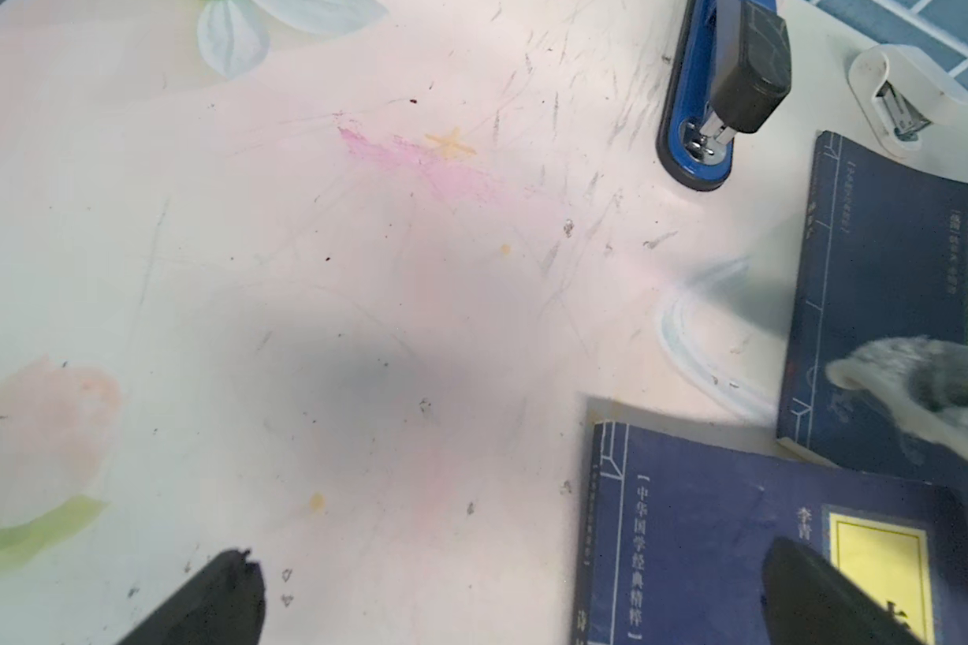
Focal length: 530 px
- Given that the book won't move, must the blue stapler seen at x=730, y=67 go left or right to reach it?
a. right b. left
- a
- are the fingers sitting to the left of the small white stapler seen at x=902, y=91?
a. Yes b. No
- a
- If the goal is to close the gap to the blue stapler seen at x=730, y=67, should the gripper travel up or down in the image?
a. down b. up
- b
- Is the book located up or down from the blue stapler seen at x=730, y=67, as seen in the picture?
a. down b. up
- a
